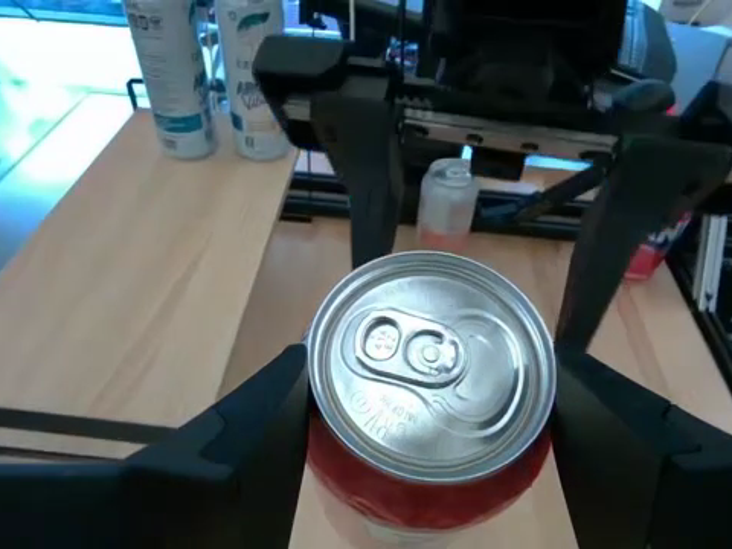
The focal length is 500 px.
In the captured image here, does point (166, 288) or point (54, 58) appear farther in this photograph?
point (54, 58)

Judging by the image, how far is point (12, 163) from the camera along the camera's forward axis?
6.896 feet

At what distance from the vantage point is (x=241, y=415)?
72mm

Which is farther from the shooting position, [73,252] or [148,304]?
[73,252]

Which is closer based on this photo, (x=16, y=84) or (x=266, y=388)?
(x=266, y=388)

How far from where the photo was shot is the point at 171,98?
44.8 cm

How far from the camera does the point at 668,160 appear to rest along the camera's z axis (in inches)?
5.80

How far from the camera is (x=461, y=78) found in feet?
0.568

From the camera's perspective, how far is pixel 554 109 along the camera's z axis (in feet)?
0.556

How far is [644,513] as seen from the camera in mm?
63

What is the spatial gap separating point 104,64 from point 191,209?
2.925m

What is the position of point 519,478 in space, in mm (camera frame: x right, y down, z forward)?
(32, 42, 101)

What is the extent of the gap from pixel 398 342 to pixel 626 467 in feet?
0.172

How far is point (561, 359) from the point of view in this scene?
0.310ft

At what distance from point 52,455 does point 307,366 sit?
265 millimetres

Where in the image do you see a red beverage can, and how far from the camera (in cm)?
(430, 366), 10.6 cm

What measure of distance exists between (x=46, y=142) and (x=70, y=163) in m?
0.237

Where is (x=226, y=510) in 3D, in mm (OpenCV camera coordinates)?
(-17, 29, 60)
